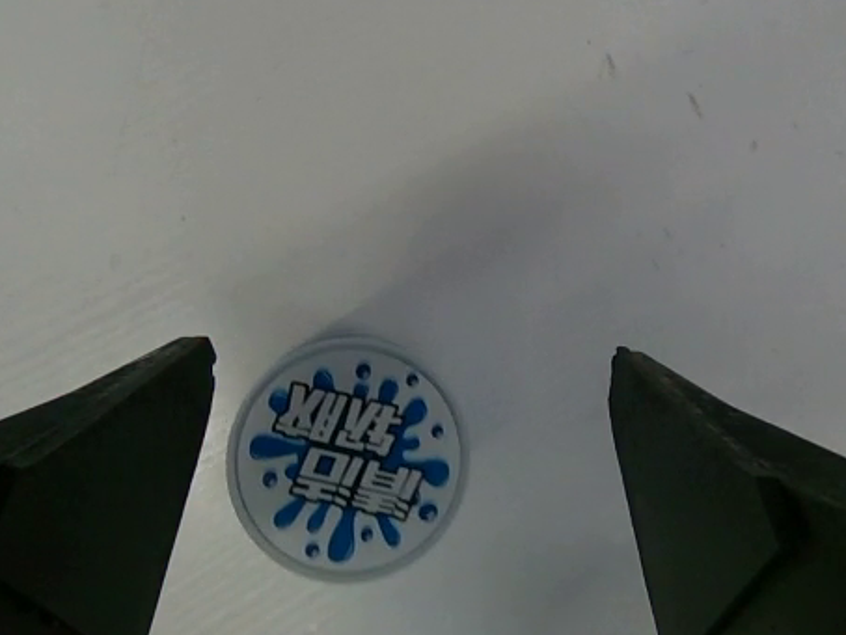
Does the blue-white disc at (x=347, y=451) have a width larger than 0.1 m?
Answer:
no
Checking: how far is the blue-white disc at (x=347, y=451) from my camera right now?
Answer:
about 19.1 cm
